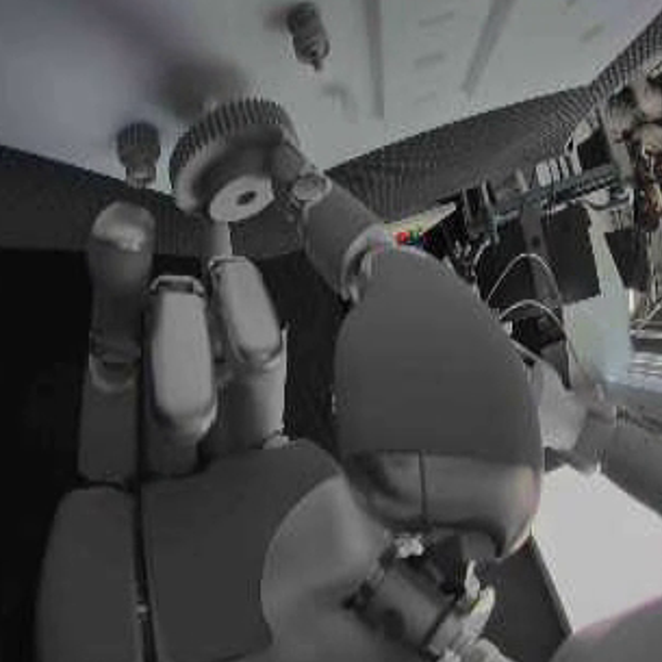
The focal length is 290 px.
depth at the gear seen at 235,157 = 10.4 centimeters
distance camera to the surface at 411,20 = 9.0 centimeters
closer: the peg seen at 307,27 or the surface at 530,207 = the peg seen at 307,27
